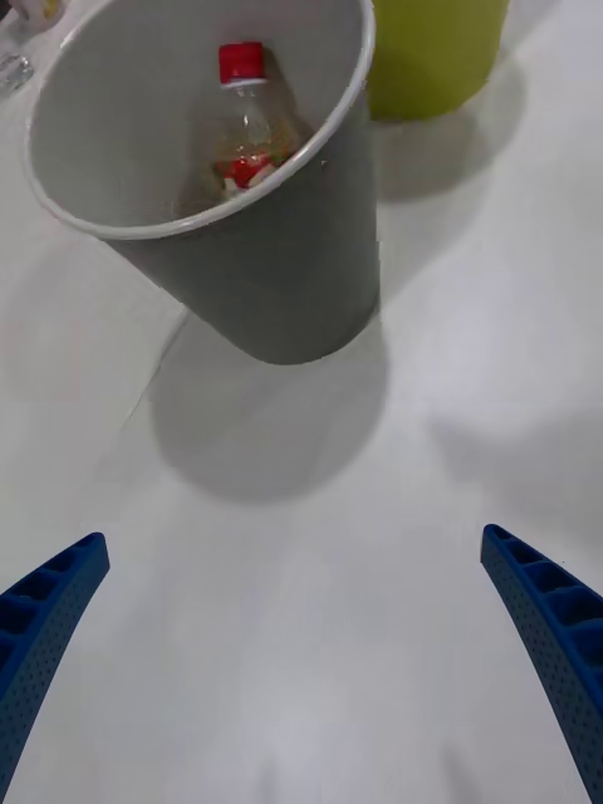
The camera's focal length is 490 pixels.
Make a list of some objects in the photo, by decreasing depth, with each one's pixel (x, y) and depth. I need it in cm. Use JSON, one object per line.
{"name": "yellow-green container", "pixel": [432, 57], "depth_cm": 42.0}
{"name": "bottle with red cap", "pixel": [258, 135], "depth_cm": 34.3}
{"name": "gray plastic bucket", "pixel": [287, 270], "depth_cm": 29.6}

